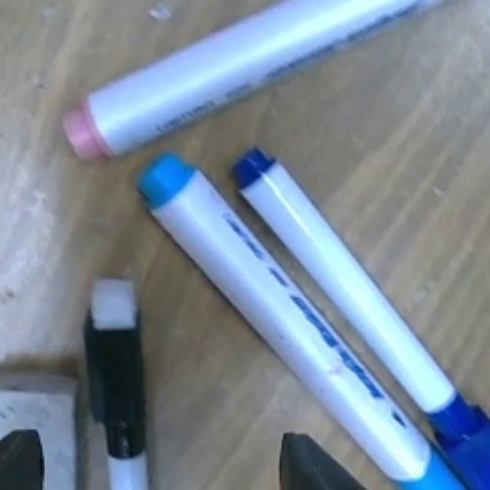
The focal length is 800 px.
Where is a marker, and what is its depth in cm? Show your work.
Position in the image: (191, 209)
Edges: (300, 377), (341, 341)
Apparent size = sqrt((341 - 300)^2 + (377 - 341)^2) = 55 px
Real size: about 1.2 cm
Distance from the camera = focal length * real size / apparent size = 800 * 1.2 / 55 = 17.5 cm
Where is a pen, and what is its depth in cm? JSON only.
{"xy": [114, 351], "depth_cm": 17.0}
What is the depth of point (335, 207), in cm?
17.3
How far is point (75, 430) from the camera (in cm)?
18.2
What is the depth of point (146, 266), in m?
0.18
